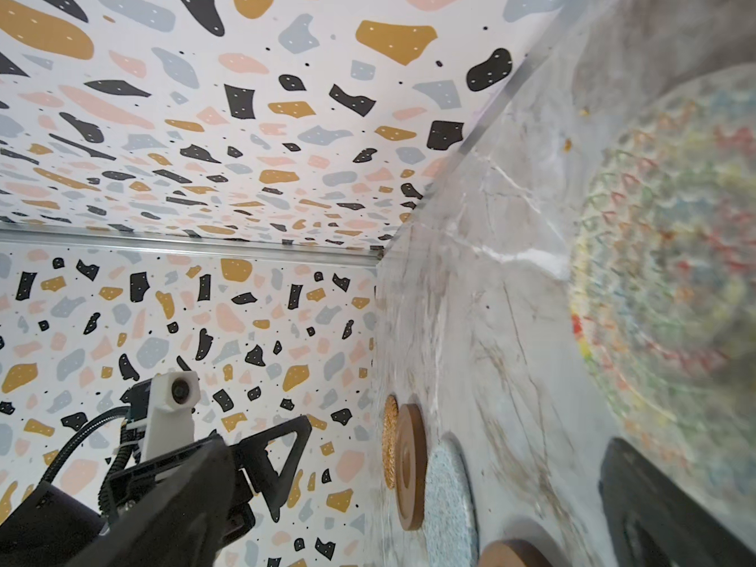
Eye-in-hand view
How far must the fingertips go to be at the brown disc at 410,449? (in inches) Leave out the unit. 12.8
